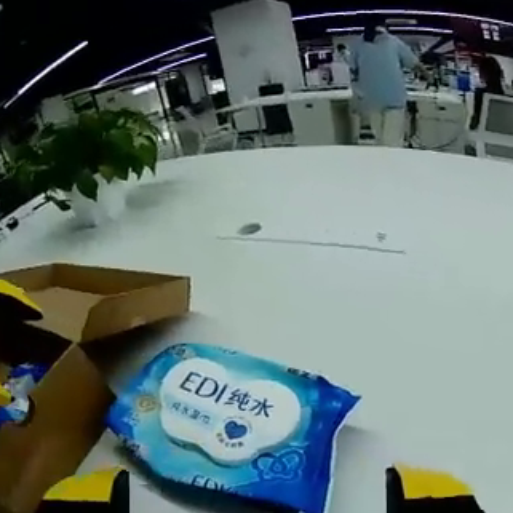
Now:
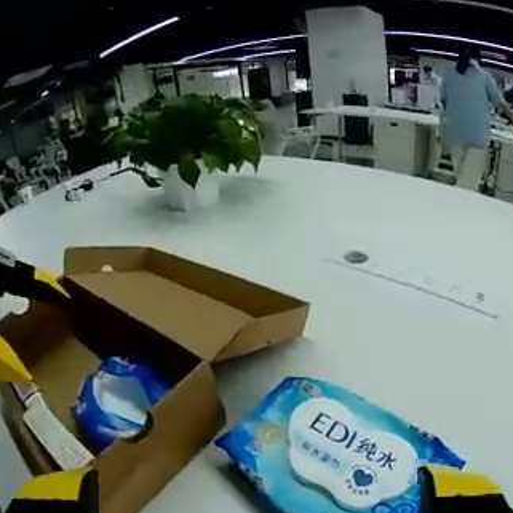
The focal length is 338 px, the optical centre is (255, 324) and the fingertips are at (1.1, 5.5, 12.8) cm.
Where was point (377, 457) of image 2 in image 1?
[251, 406]
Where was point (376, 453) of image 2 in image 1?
[249, 402]
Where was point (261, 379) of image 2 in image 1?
[146, 356]
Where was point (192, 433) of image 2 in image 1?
[87, 416]
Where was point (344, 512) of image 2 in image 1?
[219, 467]
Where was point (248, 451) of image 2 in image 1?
[126, 422]
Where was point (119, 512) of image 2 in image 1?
[25, 498]
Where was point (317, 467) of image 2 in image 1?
[187, 425]
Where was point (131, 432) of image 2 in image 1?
[20, 419]
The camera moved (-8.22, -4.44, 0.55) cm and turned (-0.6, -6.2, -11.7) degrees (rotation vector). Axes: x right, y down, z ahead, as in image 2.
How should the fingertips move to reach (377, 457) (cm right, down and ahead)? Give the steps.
Same point in image 1: (251, 406)
Lens distortion: too large to triangulate
Estimated depth ~ 23.1 cm
Right of the camera ~ 9.3 cm
Down from the camera ~ 10.2 cm
Offset = (right, down, depth) - fingertips = (9.3, 10.2, 23.1) - (1.1, 5.5, 12.8) = (8.2, 4.7, 10.3) cm
Between the fingers? no
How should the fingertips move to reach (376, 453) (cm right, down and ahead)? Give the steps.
Same point in image 1: (249, 402)
Lens distortion: too large to triangulate
Estimated depth ~ 23.4 cm
Right of the camera ~ 9.2 cm
Down from the camera ~ 9.9 cm
Offset = (right, down, depth) - fingertips = (9.2, 9.9, 23.4) - (1.1, 5.5, 12.8) = (8.1, 4.4, 10.6) cm
Between the fingers? no
